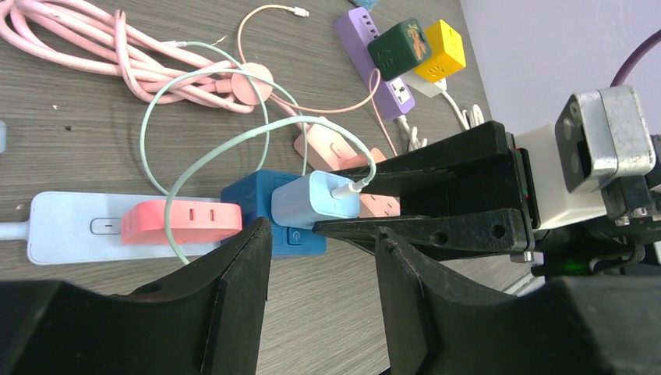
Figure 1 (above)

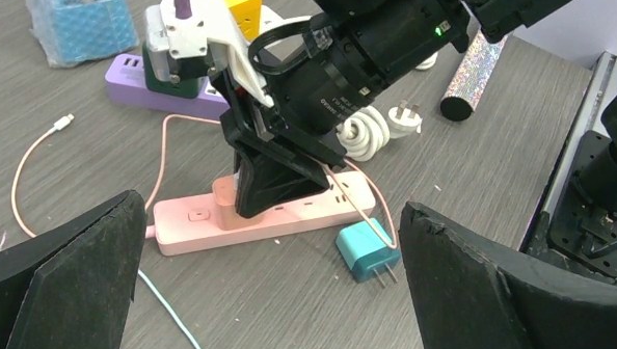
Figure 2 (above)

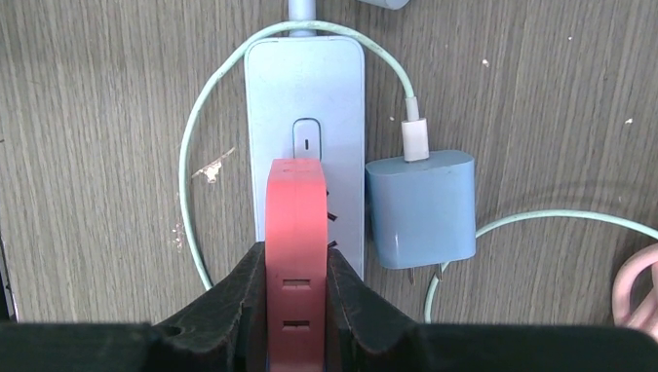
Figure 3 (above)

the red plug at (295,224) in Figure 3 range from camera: 11.5 cm
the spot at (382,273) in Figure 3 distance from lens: 20.7 cm
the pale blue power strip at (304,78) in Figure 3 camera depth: 15.5 cm
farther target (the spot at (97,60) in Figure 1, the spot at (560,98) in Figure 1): the spot at (560,98) in Figure 1
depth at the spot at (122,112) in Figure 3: 17.8 cm
